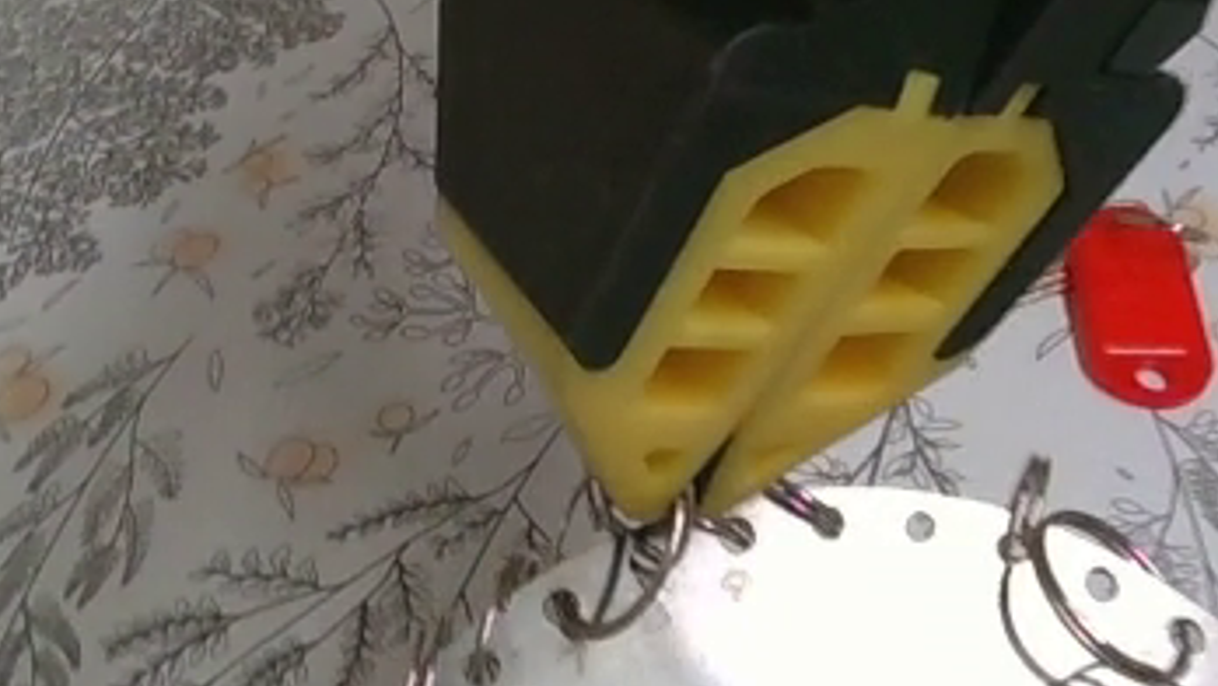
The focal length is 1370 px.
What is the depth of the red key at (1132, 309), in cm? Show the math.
Physical size ≈ 2.4 cm
Opposite edges: (1073, 326), (1194, 292)
Size in pixels = √((1194 − 1073)² + (326 − 292)²) = 126 px
Depth = focal length × physical size ÷ size in pixels = 1370 × 2.4 ÷ 126 = 26.1 cm
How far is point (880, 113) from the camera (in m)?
0.11
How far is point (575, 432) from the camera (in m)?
0.14
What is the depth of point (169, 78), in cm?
34.3
